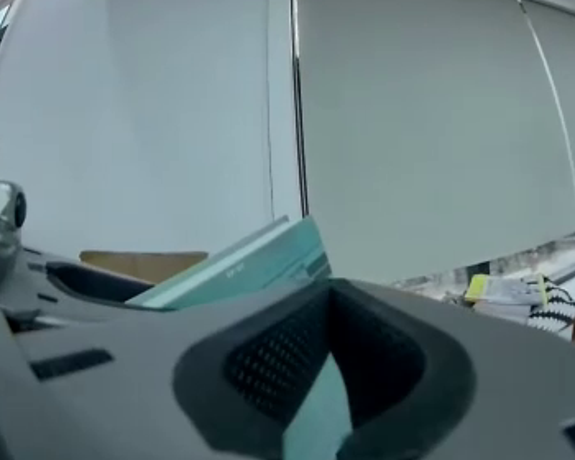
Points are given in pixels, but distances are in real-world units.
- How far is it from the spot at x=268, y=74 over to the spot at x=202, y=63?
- 318 mm.
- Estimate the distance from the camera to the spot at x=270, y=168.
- 937 mm.
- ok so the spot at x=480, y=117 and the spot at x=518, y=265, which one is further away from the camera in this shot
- The spot at x=518, y=265.
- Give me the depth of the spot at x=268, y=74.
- 899 mm.
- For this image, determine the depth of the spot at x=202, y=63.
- 924 mm.
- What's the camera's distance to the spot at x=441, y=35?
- 929 mm.
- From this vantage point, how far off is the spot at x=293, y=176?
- 926 mm.
